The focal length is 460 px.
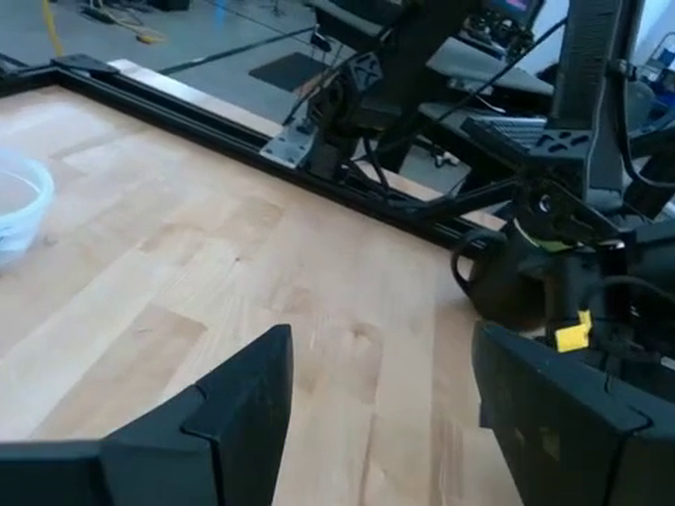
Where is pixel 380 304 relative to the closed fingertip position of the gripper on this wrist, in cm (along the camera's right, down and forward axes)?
(3.1, 2.9, 33.0)

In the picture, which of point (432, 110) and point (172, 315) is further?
point (432, 110)

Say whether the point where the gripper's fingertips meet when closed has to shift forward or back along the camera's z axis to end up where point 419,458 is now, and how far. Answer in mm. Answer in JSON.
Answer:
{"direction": "forward", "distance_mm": 204}

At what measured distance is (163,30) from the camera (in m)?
3.525

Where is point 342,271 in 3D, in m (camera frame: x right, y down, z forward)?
(0.005, 0.019, 0.461)

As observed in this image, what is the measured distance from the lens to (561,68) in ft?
1.055

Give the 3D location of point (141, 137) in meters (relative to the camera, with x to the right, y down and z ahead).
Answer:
(-0.233, -0.138, 0.541)

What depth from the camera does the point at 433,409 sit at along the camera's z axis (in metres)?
0.354

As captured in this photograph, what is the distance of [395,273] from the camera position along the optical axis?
0.492m

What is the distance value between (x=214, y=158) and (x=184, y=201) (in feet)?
0.379

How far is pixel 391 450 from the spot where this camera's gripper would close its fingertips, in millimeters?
234

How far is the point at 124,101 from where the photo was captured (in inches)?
22.63

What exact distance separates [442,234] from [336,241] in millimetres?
148

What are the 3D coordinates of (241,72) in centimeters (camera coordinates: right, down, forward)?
(-70.7, -132.5, 334.8)

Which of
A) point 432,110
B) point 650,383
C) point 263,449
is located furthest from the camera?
point 432,110

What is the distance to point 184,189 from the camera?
0.486 m

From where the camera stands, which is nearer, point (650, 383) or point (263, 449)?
point (263, 449)

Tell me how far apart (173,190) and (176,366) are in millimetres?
229

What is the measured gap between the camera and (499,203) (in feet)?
1.786

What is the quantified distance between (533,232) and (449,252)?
234 mm

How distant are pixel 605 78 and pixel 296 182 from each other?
35.4 cm

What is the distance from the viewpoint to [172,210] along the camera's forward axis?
0.448m

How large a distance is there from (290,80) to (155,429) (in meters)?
3.731

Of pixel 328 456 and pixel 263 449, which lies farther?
pixel 328 456

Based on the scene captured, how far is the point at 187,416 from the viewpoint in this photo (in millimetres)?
63

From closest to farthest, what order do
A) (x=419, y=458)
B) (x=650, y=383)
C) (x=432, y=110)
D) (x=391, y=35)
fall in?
(x=650, y=383) < (x=419, y=458) < (x=391, y=35) < (x=432, y=110)

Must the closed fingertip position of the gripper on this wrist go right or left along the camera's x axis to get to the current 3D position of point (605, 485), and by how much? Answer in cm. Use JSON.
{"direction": "right", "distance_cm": 2.6}
